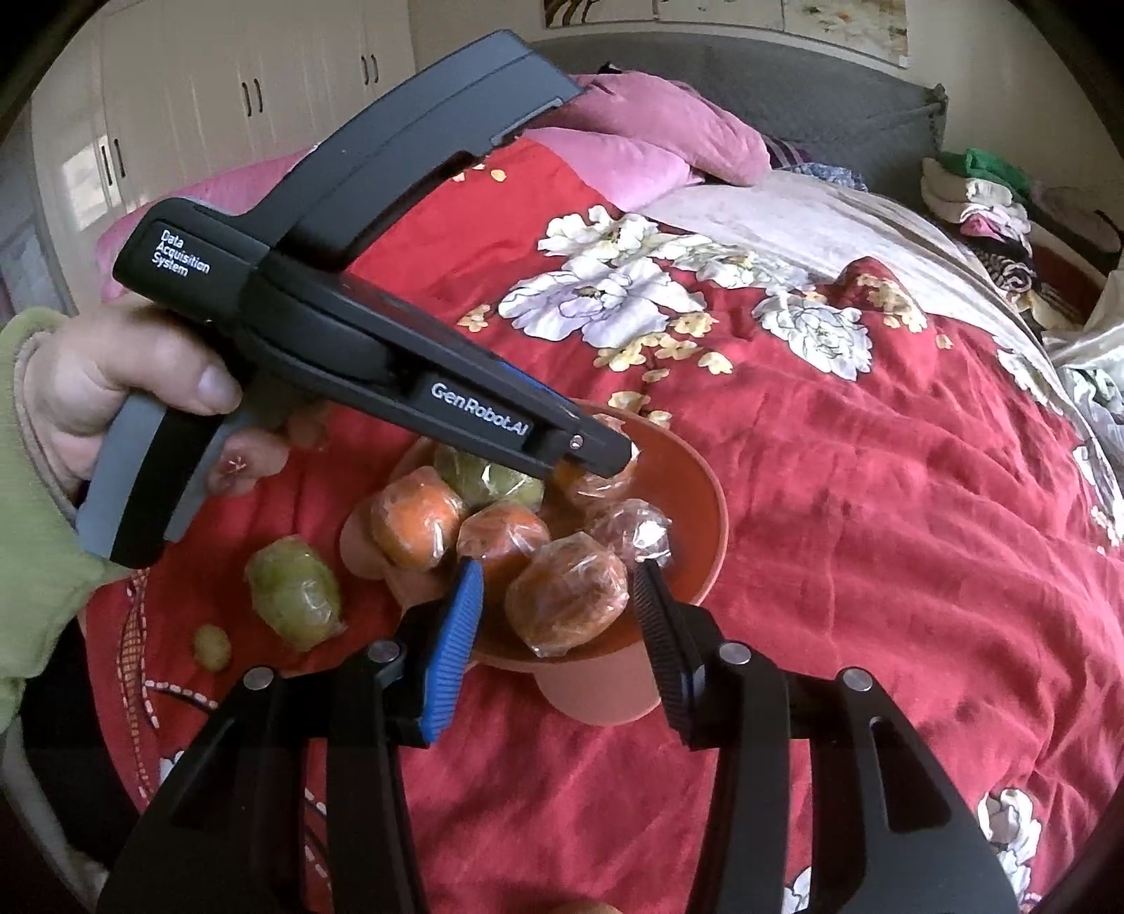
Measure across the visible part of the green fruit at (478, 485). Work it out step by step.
Real size ≈ 4.8 cm
Opposite edges: (436, 470), (540, 507)
Size in pixels = sqrt((540 - 436)^2 + (507 - 470)^2) = 110 px
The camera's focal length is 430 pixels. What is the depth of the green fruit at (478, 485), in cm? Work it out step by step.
Distance = focal length * real size / size in pixels = 430 * 4.8 / 110 = 18.8 cm
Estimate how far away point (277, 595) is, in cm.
14.2
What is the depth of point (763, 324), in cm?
27.1
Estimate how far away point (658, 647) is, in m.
0.091
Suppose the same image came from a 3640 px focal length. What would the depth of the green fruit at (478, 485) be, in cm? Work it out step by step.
Distance = focal length * real size / size in pixels = 3640 * 4.8 / 110 = 158.8 cm
